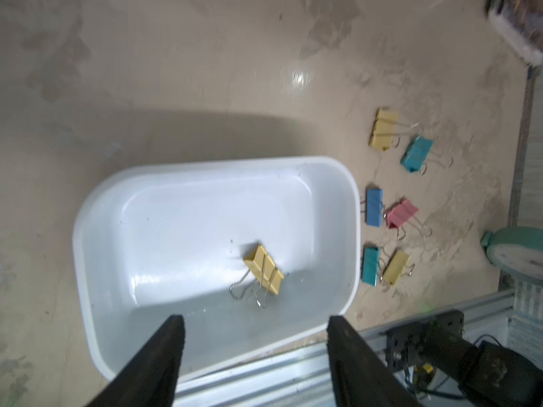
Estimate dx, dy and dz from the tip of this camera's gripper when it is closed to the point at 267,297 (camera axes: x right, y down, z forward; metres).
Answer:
(0.000, 0.057, 0.181)

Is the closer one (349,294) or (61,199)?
(61,199)

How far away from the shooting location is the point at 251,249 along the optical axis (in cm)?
26.7

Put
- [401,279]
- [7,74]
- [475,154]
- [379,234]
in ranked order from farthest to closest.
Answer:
[475,154] → [401,279] → [379,234] → [7,74]

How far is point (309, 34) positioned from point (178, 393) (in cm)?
34.2

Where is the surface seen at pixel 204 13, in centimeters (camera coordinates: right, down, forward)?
(-7.1, -18.9, 23.1)

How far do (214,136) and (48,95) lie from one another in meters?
0.148

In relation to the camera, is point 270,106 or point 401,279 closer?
point 270,106

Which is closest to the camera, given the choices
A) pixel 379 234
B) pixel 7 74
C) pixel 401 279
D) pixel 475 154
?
pixel 7 74

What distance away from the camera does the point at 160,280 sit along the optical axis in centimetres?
22.7

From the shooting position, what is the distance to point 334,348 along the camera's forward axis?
0.088 metres

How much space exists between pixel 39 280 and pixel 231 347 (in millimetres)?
185

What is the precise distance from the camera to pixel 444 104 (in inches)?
16.10

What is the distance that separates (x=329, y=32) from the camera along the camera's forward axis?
29.7cm

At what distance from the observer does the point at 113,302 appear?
0.190 metres

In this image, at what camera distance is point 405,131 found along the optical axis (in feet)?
1.230

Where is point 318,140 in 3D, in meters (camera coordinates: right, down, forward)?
(0.062, -0.080, 0.308)

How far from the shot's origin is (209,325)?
9.41 inches

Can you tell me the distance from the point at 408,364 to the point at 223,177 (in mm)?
445

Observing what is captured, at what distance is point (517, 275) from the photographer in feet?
1.600

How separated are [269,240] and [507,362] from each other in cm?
38.0

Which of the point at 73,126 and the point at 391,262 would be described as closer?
the point at 73,126

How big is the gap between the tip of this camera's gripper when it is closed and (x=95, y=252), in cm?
14.1

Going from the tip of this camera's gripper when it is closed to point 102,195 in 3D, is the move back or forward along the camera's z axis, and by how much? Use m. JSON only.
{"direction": "forward", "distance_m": 0.050}

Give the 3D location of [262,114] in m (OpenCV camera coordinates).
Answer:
(-0.012, -0.100, 0.270)

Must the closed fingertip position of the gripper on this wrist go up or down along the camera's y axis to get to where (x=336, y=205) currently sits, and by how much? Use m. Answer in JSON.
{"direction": "up", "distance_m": 0.047}

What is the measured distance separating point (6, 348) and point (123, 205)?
0.158 metres
